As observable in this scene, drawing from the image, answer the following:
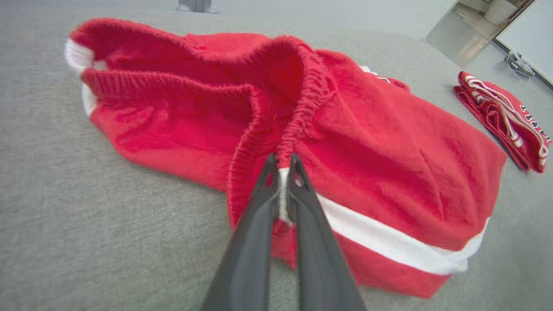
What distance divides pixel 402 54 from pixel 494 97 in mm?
150

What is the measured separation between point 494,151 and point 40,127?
0.322m

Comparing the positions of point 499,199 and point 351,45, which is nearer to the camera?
point 499,199

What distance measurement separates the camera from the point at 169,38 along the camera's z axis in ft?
0.390

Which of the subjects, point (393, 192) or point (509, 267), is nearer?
point (393, 192)

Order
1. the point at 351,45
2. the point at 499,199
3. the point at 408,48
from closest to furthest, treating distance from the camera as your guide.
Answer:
the point at 499,199, the point at 351,45, the point at 408,48

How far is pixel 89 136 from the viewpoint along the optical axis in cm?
12.1

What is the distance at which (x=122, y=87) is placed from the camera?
12.1 centimetres

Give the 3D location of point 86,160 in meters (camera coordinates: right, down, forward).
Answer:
(-0.105, 0.007, 0.113)

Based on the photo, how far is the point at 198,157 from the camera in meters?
0.128

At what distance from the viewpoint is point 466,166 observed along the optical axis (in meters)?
0.152

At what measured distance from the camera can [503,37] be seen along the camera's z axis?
2.779 m

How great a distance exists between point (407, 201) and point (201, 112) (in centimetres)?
14.1

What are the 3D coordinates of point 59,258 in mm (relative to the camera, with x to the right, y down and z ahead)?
(-96, 49, 88)

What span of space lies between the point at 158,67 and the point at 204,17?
0.161 metres

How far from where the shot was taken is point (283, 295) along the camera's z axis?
0.353 feet

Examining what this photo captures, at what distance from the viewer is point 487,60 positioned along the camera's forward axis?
2.398 m
